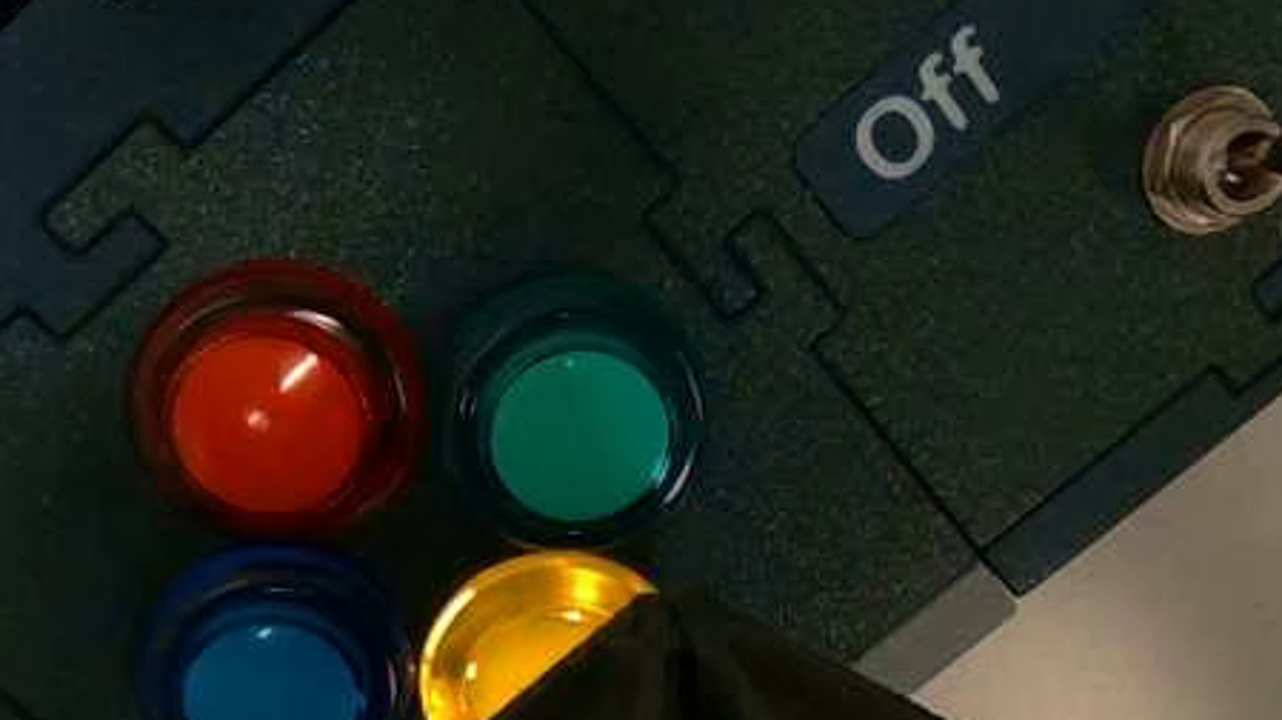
Input: From the camera's viewpoint, would 'go right of the red-orange button at (266, 398)' be a good hint for finding the teal-green button at (578, 412)?
Output: yes
Input: Which way do you tap the teal-green button at (578, 412), left or right in this view, to open the gap between it and the red-orange button at (266, 398)?
Output: right
